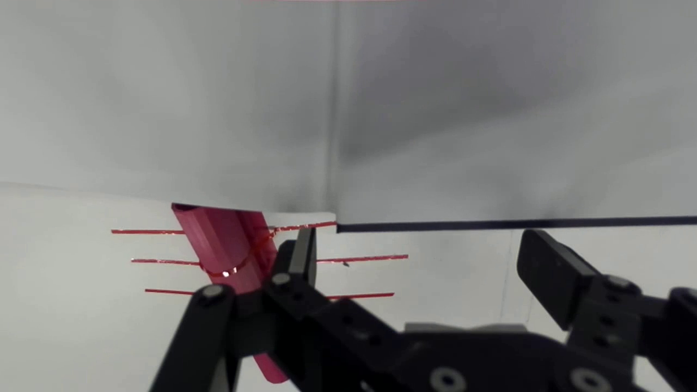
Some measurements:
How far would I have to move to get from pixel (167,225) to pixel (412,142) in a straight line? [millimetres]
About 161 mm.
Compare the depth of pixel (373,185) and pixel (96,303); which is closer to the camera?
Pixel (373,185), by the look of it.
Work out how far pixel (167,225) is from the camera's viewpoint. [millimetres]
Approximately 223 mm.
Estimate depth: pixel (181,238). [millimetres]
About 228 mm.
